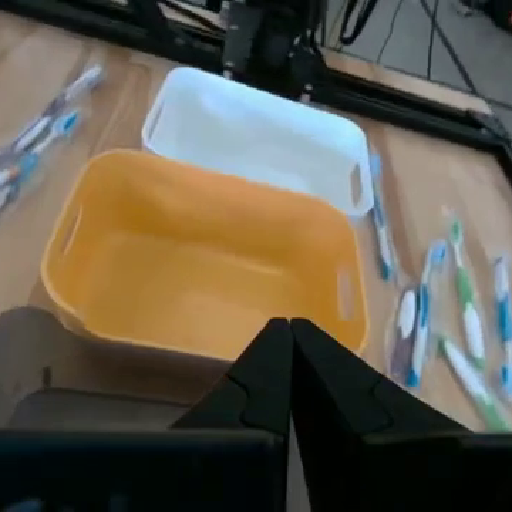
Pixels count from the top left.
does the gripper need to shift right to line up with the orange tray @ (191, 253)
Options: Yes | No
No
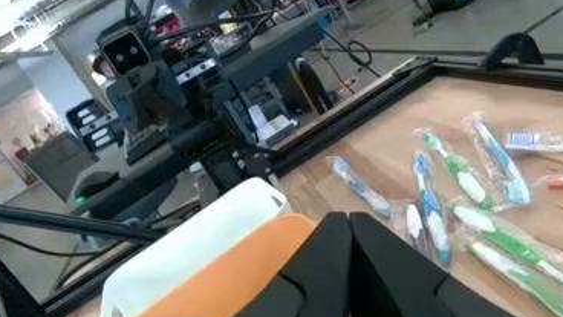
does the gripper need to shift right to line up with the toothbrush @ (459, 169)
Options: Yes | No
Yes
